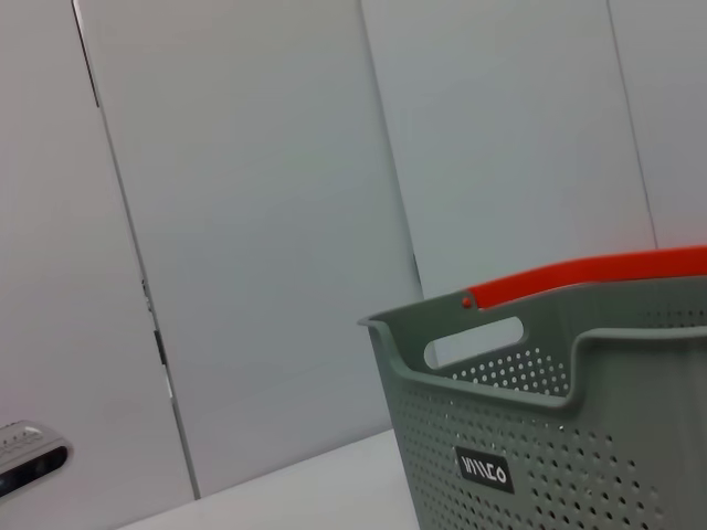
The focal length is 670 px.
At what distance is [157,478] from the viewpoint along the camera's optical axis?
804mm

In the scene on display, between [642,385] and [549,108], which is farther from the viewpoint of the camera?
[549,108]

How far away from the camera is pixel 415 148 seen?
0.885 m

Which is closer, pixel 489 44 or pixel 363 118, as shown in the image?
pixel 489 44

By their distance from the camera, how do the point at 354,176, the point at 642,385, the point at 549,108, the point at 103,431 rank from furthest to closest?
the point at 354,176
the point at 103,431
the point at 549,108
the point at 642,385

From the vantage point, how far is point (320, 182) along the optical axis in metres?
0.902

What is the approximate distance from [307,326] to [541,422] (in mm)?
556

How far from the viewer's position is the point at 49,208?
30.35 inches

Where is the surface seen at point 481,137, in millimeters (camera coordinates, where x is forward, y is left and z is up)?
(767, -138, 148)

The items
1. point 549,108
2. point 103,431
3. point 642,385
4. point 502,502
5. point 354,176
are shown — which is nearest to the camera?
point 642,385

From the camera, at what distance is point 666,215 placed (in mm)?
579

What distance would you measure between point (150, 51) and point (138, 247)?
241mm

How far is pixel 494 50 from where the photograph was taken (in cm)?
72.1

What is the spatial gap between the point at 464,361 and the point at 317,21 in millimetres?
531

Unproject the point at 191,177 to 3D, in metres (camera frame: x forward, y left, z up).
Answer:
(0.836, 0.210, 0.112)

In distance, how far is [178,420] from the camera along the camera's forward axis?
2.686 feet

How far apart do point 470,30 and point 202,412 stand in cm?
55.0

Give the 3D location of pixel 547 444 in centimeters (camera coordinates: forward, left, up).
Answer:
(35.8, -9.9, -9.4)

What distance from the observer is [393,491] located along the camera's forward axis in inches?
27.08

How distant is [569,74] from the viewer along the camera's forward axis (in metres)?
0.641

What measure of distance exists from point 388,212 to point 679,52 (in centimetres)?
46.8

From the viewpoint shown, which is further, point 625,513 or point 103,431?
point 103,431

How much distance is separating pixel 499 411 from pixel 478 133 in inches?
17.87
